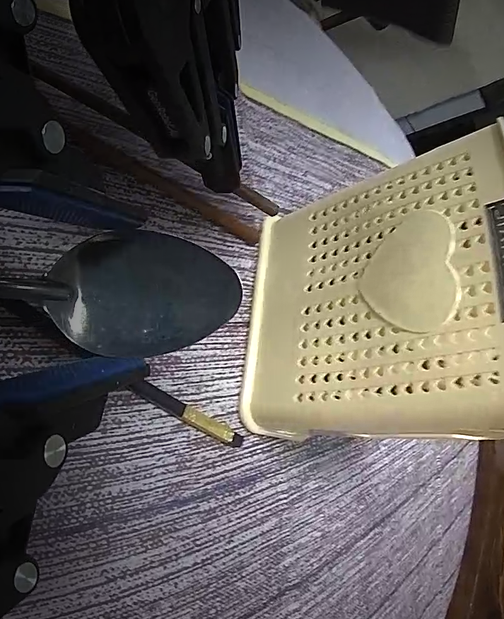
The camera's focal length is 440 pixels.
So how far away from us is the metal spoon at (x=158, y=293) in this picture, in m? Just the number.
0.124
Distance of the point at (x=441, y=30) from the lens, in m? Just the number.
0.089
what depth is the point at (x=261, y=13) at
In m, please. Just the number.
0.314
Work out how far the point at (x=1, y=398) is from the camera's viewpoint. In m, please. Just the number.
0.070
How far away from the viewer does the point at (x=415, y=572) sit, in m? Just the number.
0.351
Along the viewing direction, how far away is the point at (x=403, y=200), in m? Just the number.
0.191
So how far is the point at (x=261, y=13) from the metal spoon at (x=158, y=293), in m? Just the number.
0.317
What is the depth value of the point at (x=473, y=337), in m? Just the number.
0.148
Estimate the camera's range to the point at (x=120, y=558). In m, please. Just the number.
0.157
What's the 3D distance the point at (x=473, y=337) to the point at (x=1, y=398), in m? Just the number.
0.151
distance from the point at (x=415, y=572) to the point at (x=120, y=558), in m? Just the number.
0.330
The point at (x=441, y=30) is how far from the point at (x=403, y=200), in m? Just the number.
0.107
